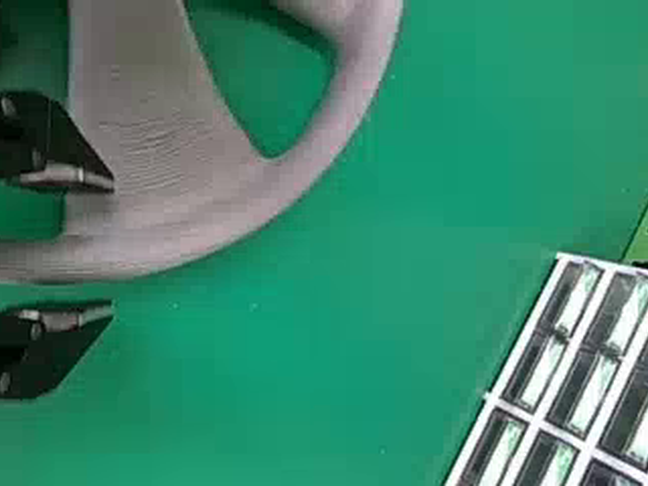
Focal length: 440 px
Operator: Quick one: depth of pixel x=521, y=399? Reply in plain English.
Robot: 41.2 cm.
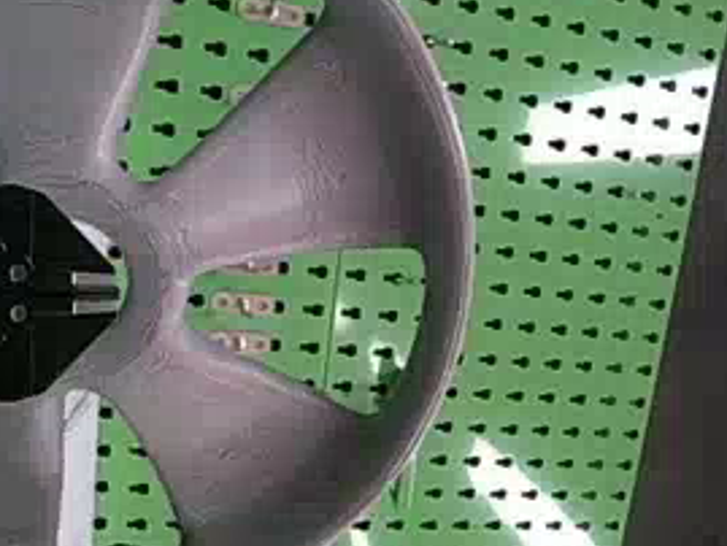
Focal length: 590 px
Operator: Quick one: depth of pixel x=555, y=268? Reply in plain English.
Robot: 80.8 cm.
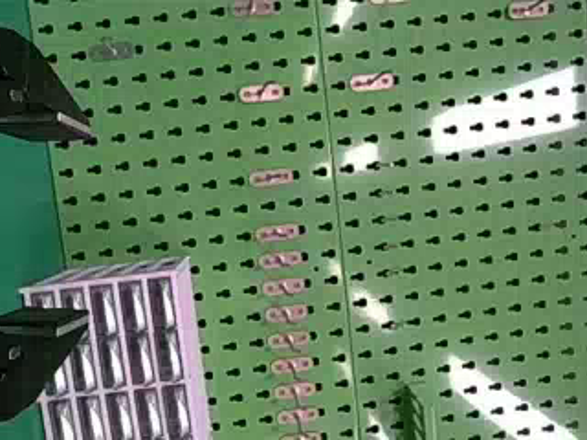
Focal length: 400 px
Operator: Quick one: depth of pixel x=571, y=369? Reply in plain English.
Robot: 81.6 cm.
